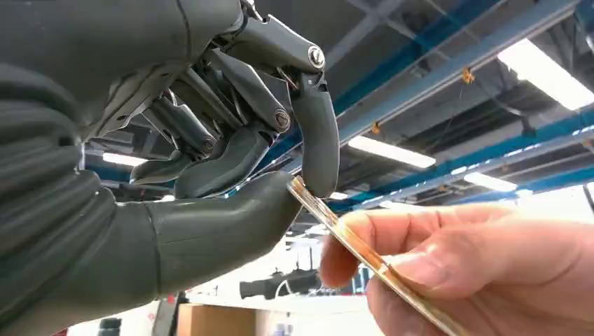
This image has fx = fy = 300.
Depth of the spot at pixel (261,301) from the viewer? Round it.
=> Approximately 60 cm
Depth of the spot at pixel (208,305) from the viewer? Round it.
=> Approximately 91 cm
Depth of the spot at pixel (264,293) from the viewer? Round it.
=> Approximately 62 cm
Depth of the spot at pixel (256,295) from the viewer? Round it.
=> Approximately 65 cm
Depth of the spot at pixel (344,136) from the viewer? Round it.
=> Approximately 301 cm
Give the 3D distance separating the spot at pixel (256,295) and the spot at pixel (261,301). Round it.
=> Approximately 5 cm
